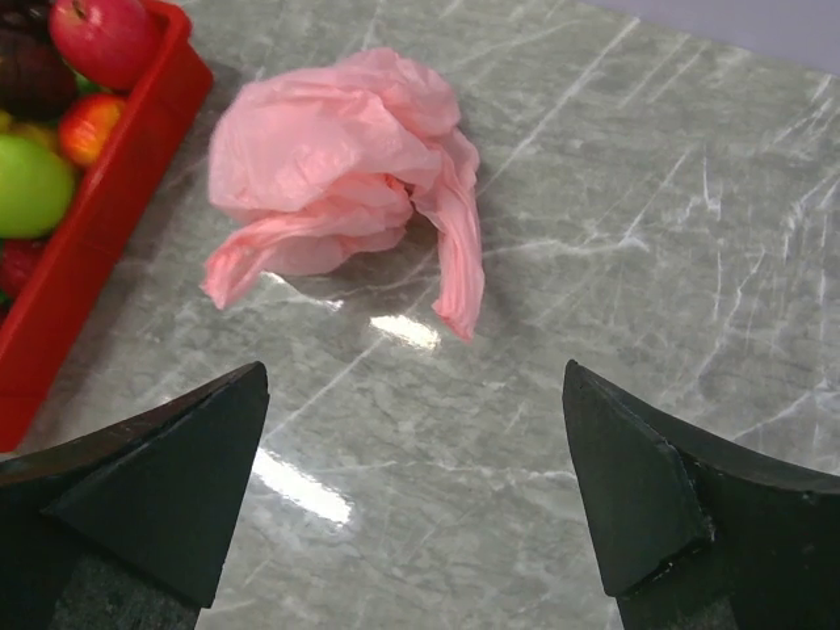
Under 20 cm from my fingertips to the red fruit at 19,255? Reply YES or NO.
NO.
Quick one: fingertip distance to the green apple at 36,180? In cm, please. Answer in a sentence.
Measured from the fingertips, the green apple at 36,180 is 39.8 cm away.
